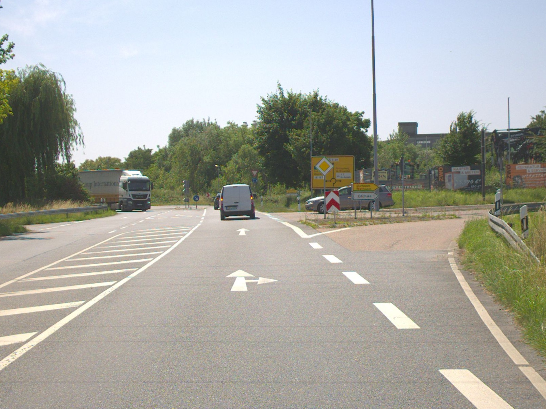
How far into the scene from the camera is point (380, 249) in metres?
28.2

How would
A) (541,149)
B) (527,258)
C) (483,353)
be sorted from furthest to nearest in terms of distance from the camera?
1. (541,149)
2. (527,258)
3. (483,353)

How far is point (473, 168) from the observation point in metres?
77.4

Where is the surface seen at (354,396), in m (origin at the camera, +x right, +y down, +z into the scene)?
(0.61, 1.43, 8.77)

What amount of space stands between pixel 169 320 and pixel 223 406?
546 cm

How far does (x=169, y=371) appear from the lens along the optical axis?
9.91 metres

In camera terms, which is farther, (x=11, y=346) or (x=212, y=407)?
(x=11, y=346)

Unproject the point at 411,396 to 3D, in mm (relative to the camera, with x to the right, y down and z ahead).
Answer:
(1022, 1417, 8661)

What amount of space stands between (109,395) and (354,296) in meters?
8.17

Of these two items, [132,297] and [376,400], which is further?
[132,297]

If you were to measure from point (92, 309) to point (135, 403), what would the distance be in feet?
22.1

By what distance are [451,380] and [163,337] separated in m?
3.87

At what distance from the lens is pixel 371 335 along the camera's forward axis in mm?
12244

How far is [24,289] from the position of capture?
60.2ft

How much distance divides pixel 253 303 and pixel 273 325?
238 cm

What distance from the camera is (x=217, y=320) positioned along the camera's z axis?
13.7 meters

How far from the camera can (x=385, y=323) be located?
43.7 feet

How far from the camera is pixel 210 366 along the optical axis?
1028 cm

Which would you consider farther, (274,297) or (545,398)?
(274,297)

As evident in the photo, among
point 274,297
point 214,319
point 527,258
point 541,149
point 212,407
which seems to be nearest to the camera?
point 212,407

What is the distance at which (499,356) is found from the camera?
35.3ft

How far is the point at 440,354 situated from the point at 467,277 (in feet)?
28.0

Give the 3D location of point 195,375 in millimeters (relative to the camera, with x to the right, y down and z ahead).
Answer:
(-645, 1404, 9661)
